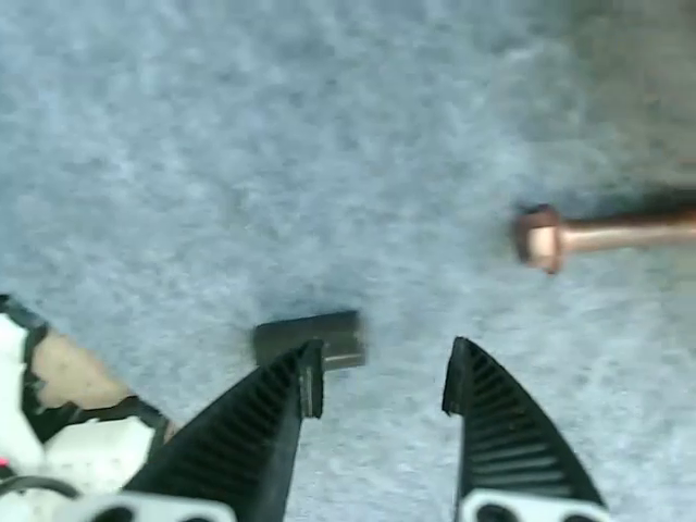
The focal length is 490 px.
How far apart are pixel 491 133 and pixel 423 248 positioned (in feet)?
0.124

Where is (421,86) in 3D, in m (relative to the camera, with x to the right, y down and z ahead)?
(0.015, -0.045, 0.127)

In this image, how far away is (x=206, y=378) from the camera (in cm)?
17.0

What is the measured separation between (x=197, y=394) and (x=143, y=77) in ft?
0.344

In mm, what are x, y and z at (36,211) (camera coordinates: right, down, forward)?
(-95, -15, 143)

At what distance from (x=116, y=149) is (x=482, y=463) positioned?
0.121 meters

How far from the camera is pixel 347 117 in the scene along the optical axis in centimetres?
13.1

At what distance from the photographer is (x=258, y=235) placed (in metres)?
0.146

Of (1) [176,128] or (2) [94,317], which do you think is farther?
(2) [94,317]

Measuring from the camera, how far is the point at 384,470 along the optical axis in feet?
0.618

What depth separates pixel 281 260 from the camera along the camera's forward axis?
149 millimetres

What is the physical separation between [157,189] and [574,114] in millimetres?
116

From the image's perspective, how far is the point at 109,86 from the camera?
128 mm

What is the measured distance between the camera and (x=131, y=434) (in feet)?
0.582

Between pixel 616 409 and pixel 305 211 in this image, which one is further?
pixel 616 409

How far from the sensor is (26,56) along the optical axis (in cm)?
12.5

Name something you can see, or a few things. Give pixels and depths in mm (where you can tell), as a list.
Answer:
- copper bolt [605,233]: 139 mm
- short black sleeve [310,333]

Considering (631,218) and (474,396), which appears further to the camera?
(631,218)
